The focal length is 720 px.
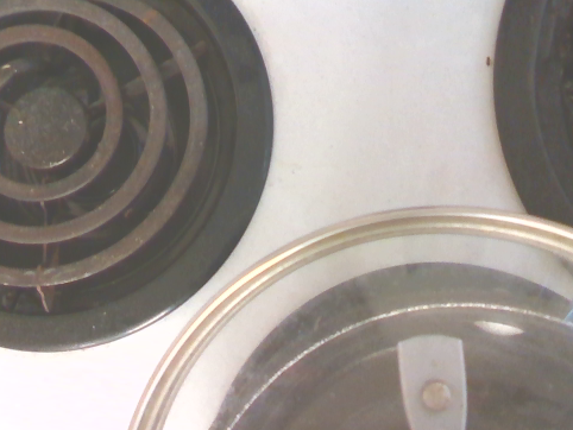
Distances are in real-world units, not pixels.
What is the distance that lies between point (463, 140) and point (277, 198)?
80mm

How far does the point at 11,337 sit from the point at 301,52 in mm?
169

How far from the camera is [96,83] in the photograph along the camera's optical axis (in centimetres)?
30.9

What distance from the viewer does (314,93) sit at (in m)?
0.305

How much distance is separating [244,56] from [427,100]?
79 mm

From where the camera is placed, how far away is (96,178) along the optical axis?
29.5 cm

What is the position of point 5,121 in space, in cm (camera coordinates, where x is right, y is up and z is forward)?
(-11.9, 4.0, 30.8)

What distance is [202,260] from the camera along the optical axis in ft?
0.964

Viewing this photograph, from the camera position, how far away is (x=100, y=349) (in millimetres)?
296

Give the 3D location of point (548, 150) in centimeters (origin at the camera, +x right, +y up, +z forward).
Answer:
(10.3, 2.5, 28.5)

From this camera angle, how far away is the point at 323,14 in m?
0.310

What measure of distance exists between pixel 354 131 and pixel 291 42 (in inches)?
1.87

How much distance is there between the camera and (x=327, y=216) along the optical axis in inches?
11.67

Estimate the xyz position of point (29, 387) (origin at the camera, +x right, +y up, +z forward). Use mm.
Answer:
(-105, -71, 296)

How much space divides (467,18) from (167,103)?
5.13 inches

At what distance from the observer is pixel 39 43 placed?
0.311 m

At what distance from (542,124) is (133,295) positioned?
0.177m

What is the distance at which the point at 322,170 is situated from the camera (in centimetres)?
30.0
